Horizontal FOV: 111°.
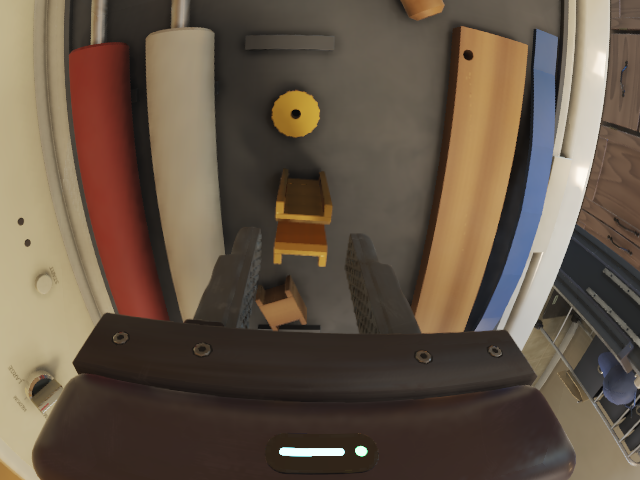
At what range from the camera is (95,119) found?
16.5 cm

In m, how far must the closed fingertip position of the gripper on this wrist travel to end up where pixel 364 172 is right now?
0.10

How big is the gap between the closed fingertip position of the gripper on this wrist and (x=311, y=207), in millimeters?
32

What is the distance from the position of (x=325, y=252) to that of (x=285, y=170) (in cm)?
7.4

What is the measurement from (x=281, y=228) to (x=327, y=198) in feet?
0.12

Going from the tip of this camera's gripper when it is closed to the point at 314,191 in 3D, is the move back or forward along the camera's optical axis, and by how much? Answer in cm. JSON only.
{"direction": "forward", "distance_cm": 4.9}

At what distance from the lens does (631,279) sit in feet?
1.54

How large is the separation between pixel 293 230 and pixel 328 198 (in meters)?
0.03

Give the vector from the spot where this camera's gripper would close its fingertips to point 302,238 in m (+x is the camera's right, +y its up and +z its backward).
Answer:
(-0.002, 0.005, -0.029)

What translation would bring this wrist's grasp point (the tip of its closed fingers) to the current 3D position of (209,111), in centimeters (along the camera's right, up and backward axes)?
(-6.0, 8.3, -2.0)

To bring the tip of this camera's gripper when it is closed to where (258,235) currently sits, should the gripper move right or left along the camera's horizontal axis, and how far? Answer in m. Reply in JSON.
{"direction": "left", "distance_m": 0.020}

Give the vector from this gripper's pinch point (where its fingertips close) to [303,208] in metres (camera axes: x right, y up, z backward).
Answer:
(-0.001, 0.022, -0.020)

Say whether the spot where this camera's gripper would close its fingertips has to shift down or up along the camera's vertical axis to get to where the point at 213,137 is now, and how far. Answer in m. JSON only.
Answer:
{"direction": "up", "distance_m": 0.069}

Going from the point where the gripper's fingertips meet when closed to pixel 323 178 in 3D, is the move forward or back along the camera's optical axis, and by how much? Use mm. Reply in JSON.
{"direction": "forward", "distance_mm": 54}

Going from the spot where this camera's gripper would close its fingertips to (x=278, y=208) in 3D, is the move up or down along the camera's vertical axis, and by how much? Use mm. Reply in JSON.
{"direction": "up", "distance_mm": 21}

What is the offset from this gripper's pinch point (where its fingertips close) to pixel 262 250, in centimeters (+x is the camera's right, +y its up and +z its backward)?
(-3.8, -0.4, -9.8)

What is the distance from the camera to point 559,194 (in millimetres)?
257

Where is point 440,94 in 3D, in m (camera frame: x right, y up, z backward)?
(0.087, 0.105, -0.211)

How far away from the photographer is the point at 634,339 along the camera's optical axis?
40.5cm

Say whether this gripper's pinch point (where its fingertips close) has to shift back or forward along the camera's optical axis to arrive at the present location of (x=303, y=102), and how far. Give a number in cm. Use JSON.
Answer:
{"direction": "forward", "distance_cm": 3.3}
